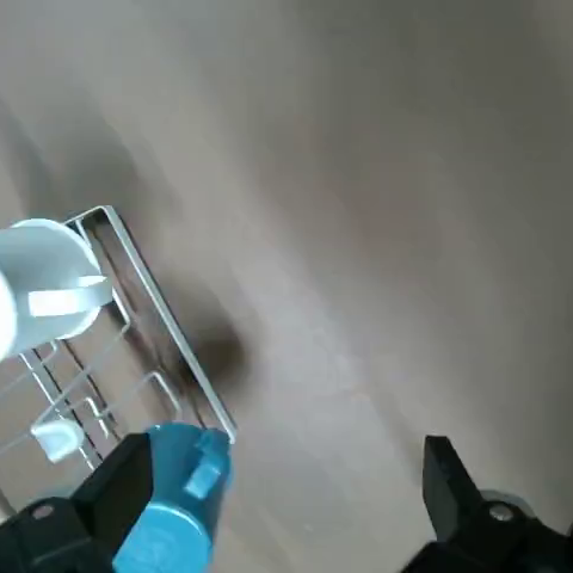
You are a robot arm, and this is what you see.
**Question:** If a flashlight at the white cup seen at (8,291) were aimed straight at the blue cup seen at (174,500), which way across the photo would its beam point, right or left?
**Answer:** Right.

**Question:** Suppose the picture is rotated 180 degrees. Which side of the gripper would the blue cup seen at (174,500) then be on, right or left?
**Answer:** Right.

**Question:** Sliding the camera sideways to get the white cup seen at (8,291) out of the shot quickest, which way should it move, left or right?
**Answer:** Right.

